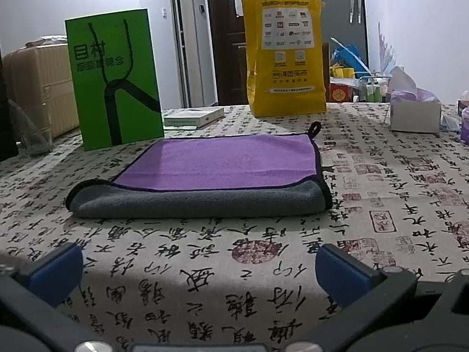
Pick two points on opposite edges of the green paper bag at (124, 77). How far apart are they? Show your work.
Real size ≈ 16.8 cm
Edges: (74, 85), (155, 73)
Size in pixels = √((155 - 74)² + (85 - 73)²) = 82 px
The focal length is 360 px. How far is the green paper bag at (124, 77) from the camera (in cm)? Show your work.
Depth = focal length × real size / size in pixels = 360 × 16.8 / 82 = 73.8 cm
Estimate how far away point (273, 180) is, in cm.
44.7
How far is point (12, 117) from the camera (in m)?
0.718
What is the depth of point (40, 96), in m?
0.759
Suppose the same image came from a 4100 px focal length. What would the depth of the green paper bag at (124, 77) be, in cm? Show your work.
Depth = focal length × real size / size in pixels = 4100 × 16.8 / 82 = 840.0 cm
